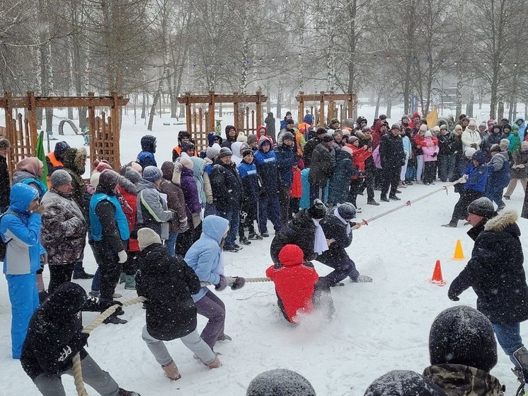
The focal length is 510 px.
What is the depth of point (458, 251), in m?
8.195
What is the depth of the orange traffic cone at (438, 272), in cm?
712.9
